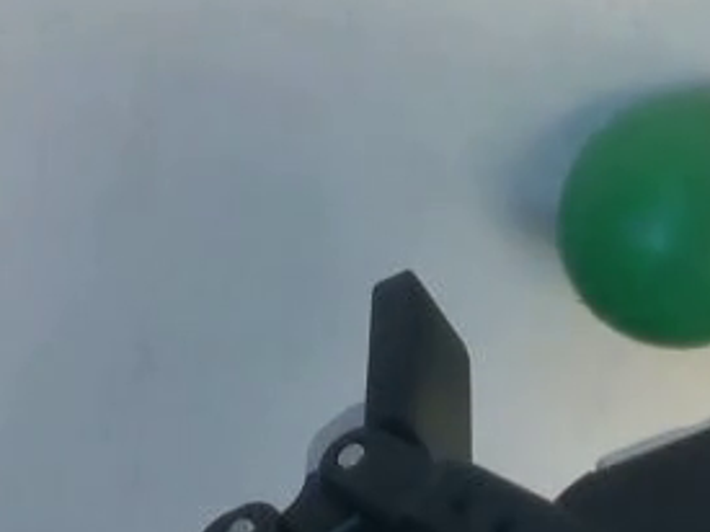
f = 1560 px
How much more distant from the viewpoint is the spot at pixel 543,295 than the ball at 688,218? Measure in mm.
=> 60 millimeters
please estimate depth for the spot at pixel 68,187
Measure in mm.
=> 305 millimeters
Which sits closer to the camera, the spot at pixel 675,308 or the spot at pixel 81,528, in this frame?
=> The spot at pixel 675,308
